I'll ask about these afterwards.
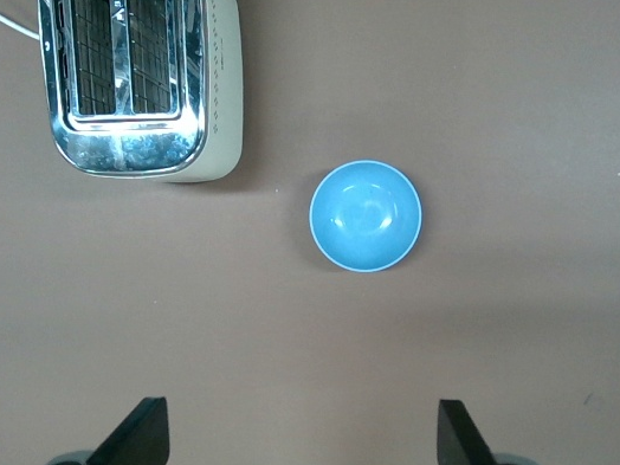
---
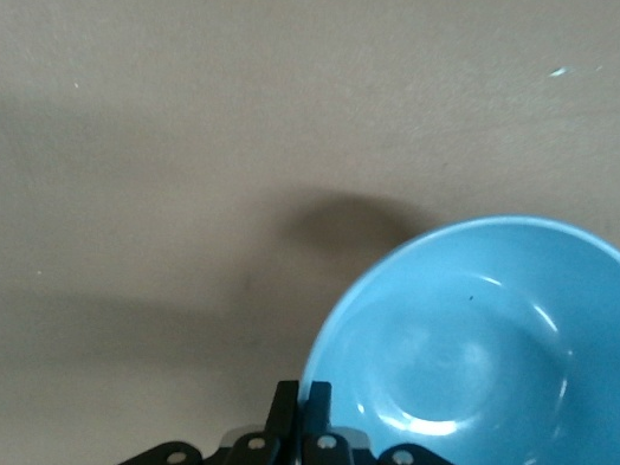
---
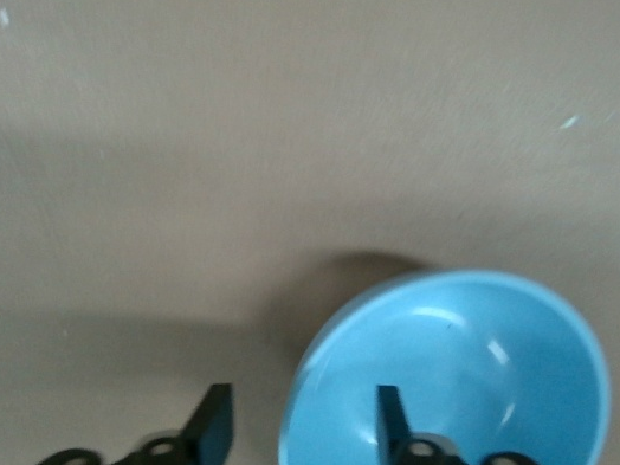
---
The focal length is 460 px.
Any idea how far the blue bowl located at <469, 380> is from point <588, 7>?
approx. 17.3 cm
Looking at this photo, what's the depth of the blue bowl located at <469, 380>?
approx. 20.6 cm
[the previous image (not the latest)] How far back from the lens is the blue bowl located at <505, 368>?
approx. 18.5 cm
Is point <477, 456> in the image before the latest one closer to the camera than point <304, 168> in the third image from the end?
yes
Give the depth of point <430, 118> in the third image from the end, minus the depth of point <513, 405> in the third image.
39.3 cm
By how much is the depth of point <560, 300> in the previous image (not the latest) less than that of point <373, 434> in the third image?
4.1 cm
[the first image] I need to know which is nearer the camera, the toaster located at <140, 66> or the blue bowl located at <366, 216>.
the toaster
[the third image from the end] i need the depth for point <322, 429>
approx. 63.7 cm
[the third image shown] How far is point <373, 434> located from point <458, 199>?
approx. 11.6 cm
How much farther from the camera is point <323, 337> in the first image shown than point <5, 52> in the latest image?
45.0 cm
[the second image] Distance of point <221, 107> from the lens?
approx. 19.1 cm
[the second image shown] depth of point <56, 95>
approx. 18.2 cm
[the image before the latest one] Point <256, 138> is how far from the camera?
approx. 19.5 cm
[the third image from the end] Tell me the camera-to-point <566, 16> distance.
approx. 56.9 cm
